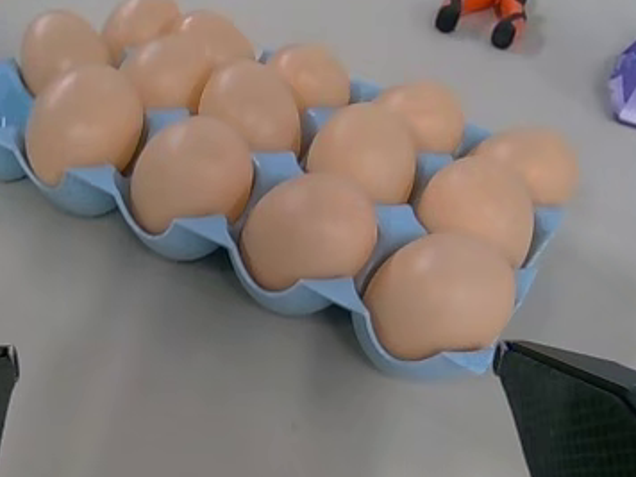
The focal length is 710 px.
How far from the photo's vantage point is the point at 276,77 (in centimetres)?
29.9

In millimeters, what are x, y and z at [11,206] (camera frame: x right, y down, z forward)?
(-128, -14, 285)

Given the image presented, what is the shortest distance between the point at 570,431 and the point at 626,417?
0.040 ft

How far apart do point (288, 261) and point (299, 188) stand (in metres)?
0.025

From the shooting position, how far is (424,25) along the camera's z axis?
52.7cm

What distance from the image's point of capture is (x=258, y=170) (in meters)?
0.261

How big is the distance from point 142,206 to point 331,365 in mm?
86

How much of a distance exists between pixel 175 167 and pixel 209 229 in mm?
26

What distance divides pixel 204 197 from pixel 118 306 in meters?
0.051

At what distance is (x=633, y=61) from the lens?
0.460 meters

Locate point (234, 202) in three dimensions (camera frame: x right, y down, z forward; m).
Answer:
(-0.029, -0.012, 0.248)

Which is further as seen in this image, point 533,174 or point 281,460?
point 533,174

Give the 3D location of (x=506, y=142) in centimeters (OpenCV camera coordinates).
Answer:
(7.6, -3.9, 30.6)

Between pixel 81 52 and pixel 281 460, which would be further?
pixel 81 52

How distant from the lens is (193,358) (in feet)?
0.765

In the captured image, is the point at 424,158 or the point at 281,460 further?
the point at 424,158

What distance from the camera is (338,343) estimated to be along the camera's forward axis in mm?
250

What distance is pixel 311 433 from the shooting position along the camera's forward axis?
215 mm

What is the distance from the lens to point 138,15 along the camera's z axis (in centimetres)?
34.2

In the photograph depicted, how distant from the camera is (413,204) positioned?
28.0 centimetres
